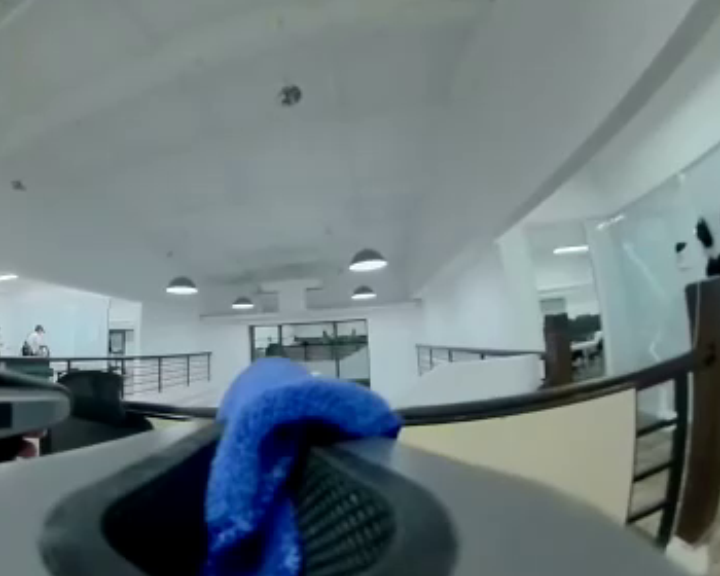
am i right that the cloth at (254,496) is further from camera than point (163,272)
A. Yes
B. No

B.

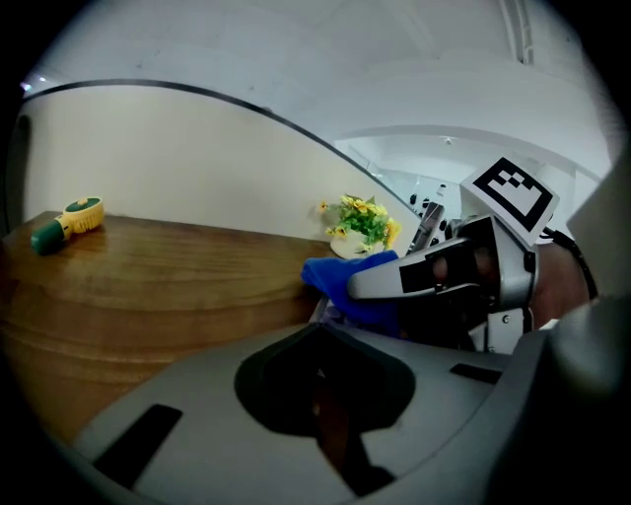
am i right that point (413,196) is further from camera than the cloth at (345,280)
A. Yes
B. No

A.

